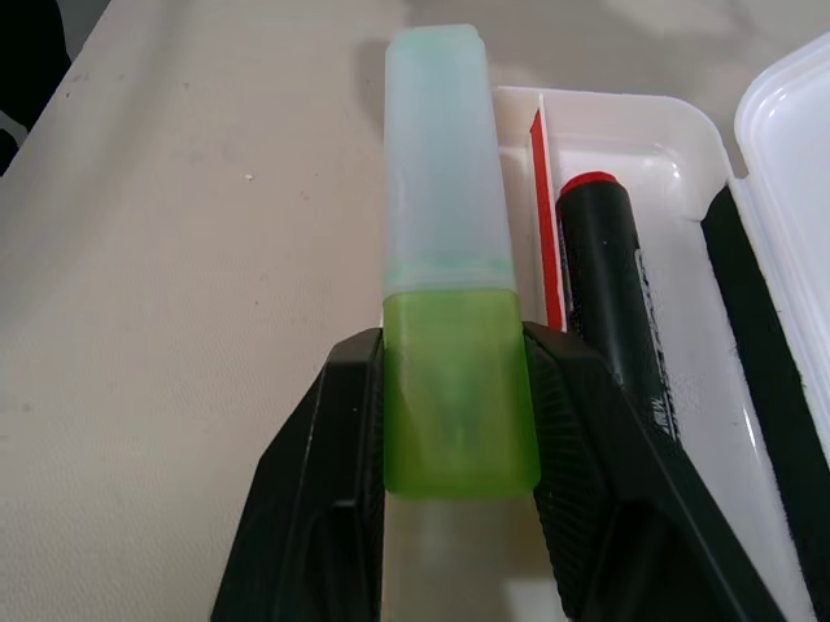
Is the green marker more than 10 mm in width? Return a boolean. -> True
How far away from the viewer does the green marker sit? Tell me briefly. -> 80 mm or so.
